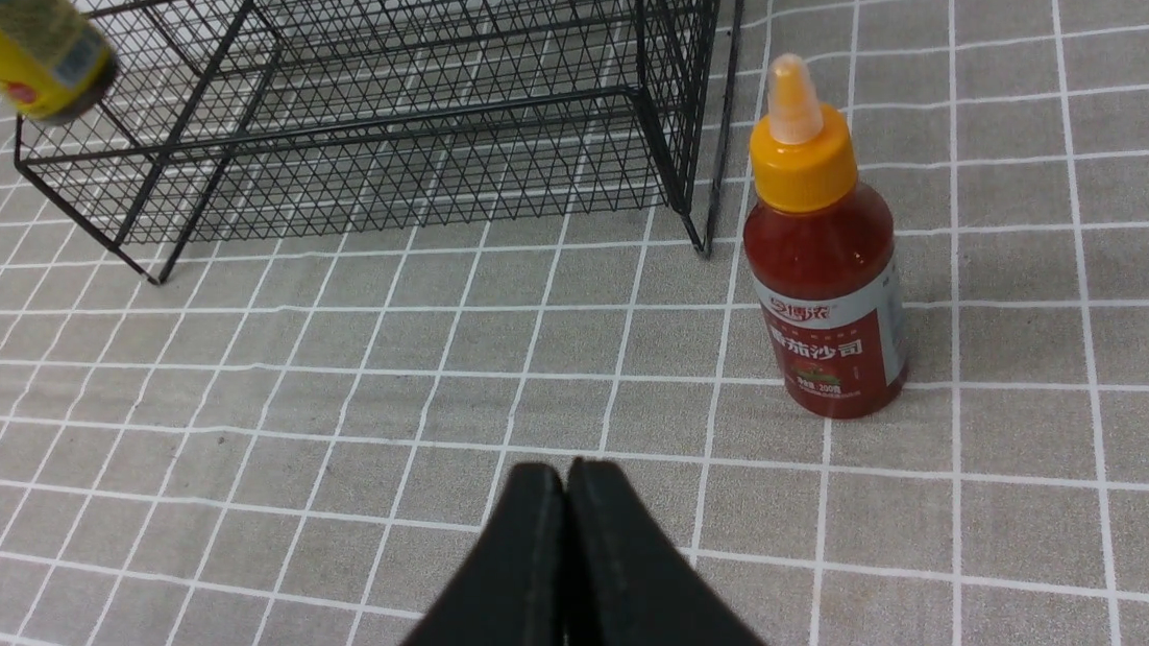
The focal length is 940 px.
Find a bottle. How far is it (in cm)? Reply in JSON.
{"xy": [821, 219], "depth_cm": 31.5}
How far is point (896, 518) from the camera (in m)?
0.365
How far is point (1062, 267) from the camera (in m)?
0.399
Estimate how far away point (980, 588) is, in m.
0.340
